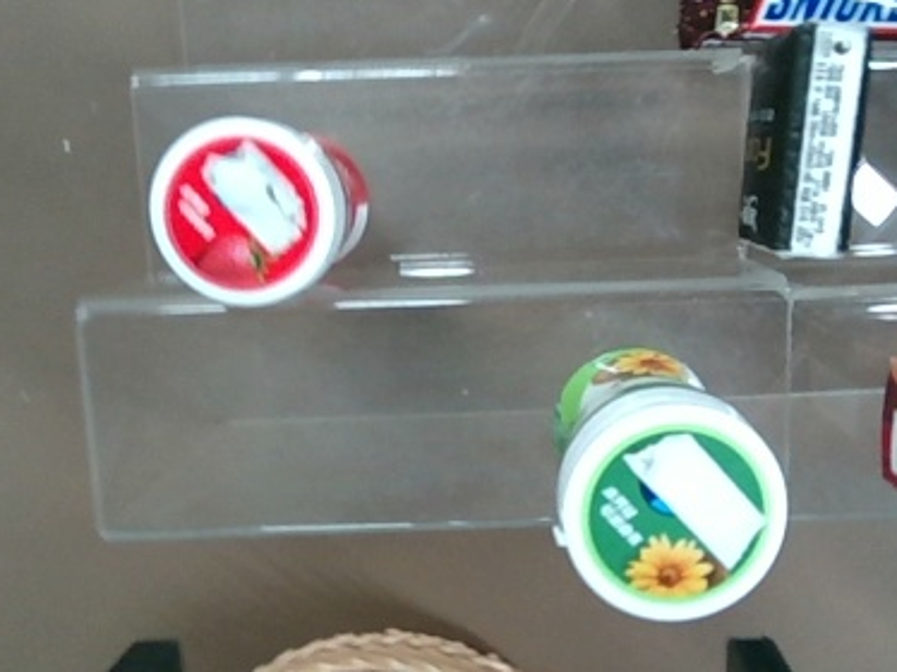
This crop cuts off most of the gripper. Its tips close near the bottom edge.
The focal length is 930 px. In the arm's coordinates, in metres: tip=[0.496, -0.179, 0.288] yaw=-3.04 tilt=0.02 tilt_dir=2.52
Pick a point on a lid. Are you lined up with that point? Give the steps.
Lid: pixel (248, 210)
Going straight down, the gripper lands at: (490, 352)
Offset right in the picture ≈ -0.066 m
Offset up in the picture ≈ 0.072 m
Picture right, in the arm's axes = (cos(yaw), sin(yaw)) = (cos(-3.04), sin(-3.04)) = (-0.995, -0.101)
Picture up, in the arm's axes = (-sin(yaw), cos(yaw)) = (0.101, -0.995)
Move = offset right · picture right + offset up · picture up = -0.066 · (-0.995, -0.101) + 0.072 · (0.101, -0.995) = (0.073, -0.065) m
New position = tip + move = (0.496, -0.179) + (0.073, -0.065) = (0.569, -0.244) m
Distance to move = √(0.073² + (-0.065)²) = 0.098 m
Lined up (within 0.02 m)? 0.098 ≥ 0.02, so no
